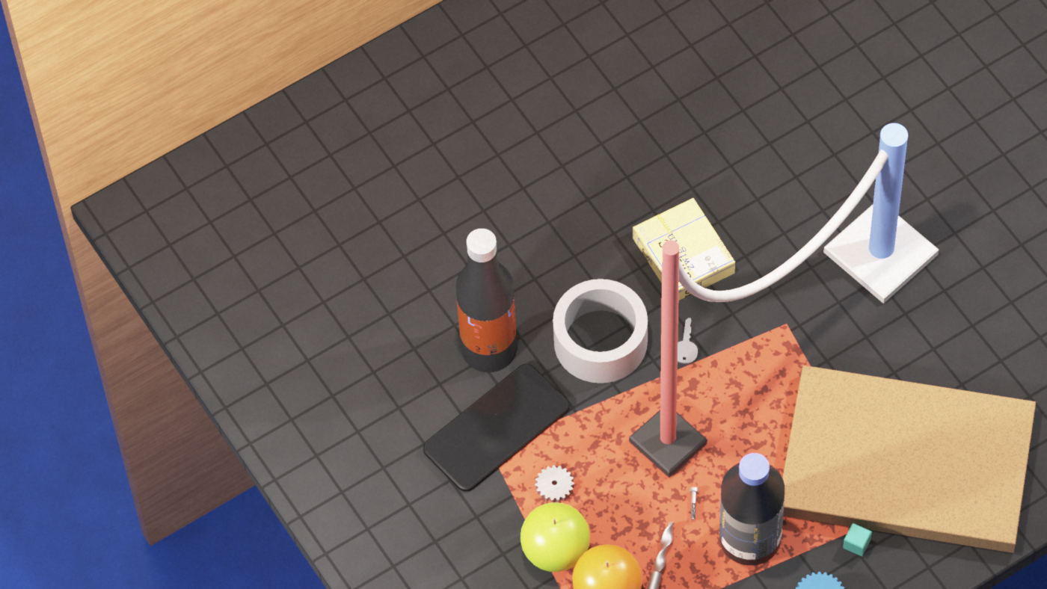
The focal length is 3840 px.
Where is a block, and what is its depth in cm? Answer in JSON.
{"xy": [857, 540], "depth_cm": 397.0}
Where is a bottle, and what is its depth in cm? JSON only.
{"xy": [486, 306], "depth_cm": 397.6}
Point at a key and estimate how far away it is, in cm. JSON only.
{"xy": [686, 347], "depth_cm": 410.5}
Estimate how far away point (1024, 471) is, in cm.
400.1
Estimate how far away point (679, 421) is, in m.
4.049
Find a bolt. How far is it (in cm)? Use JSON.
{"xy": [693, 504], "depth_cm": 401.1}
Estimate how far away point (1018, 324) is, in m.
4.112
